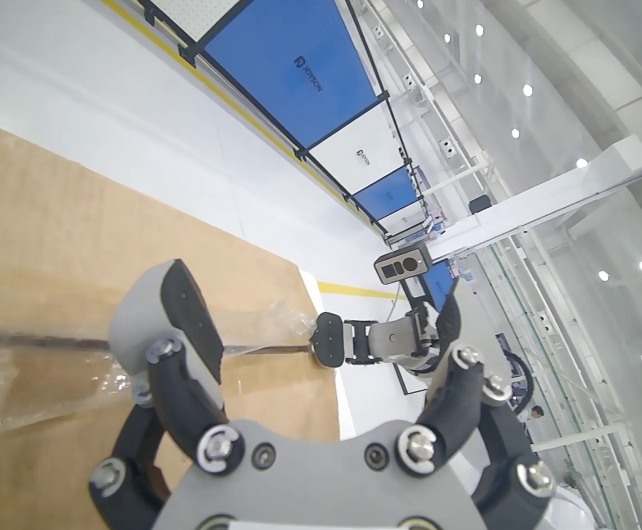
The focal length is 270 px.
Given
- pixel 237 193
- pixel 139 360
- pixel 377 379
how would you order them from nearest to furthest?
pixel 139 360 < pixel 237 193 < pixel 377 379

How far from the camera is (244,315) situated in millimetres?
245

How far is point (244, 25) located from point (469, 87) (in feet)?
17.046

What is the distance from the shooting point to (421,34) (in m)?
5.095

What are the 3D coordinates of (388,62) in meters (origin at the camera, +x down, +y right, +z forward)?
(-3.723, 1.234, 4.842)

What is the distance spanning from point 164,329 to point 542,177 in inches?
241.86

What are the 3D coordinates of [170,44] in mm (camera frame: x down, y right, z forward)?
(-1447, -988, 1675)

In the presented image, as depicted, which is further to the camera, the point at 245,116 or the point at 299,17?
the point at 245,116

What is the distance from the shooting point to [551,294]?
492.6cm

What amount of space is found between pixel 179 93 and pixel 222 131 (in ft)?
1.098

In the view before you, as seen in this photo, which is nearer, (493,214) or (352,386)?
(352,386)

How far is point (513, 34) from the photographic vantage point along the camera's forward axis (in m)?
3.893

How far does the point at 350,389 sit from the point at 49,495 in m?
2.224

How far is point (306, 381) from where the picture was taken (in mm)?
289

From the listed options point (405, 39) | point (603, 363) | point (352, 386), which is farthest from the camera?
point (405, 39)

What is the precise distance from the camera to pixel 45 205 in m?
0.140

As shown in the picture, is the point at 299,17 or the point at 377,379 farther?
the point at 377,379

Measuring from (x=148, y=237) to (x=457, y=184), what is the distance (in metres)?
6.191

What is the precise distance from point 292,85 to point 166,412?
2.636 m

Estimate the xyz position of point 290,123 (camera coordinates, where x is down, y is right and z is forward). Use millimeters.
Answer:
(-1346, -289, 2528)

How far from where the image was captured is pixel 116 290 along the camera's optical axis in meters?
0.153

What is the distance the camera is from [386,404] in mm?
2553

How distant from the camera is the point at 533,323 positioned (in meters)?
5.324
